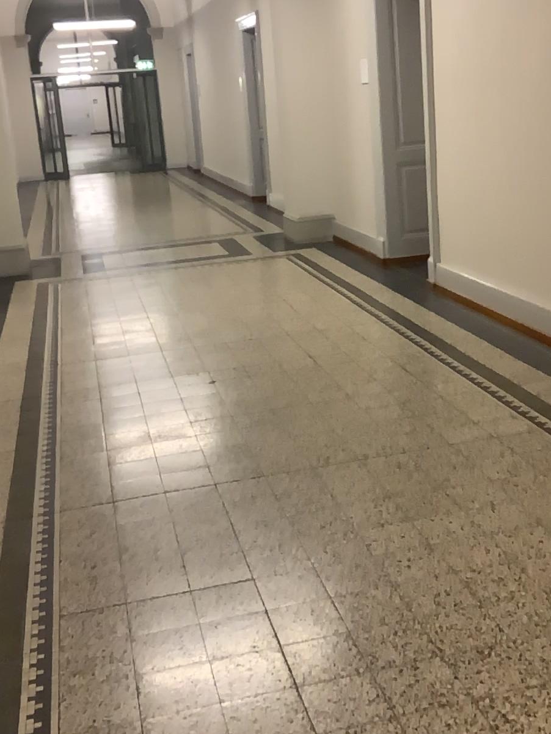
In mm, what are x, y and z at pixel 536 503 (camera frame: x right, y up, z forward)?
(926, -483, 3501)

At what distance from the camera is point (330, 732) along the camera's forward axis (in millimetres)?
2410

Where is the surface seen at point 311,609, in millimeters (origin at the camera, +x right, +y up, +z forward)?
(108, -711, 2958)

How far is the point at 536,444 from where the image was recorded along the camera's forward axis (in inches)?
159

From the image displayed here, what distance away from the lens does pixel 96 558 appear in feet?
11.1

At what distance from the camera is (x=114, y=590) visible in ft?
10.3

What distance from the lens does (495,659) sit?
2.63 meters

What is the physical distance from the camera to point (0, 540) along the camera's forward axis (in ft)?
11.7

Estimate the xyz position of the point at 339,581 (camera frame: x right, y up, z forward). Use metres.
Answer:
(0.20, -0.66, 3.10)

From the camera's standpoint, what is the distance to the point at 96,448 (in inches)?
172

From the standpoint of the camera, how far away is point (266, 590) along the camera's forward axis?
3.08 meters

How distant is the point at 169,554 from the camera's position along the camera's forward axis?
11.1 ft
